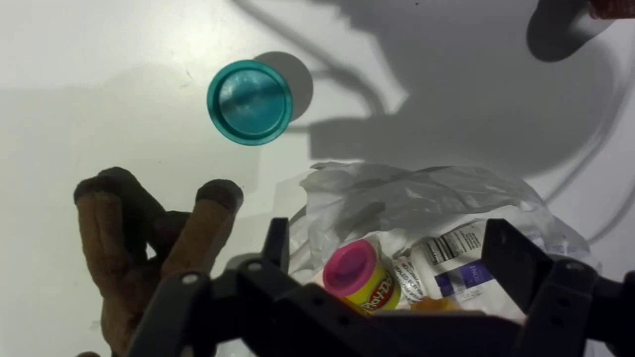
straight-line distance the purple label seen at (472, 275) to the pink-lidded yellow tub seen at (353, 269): 92 mm
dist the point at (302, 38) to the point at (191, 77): 84 mm
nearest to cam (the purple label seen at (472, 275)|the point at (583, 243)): The purple label seen at (472, 275)
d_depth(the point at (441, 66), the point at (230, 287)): 157 mm
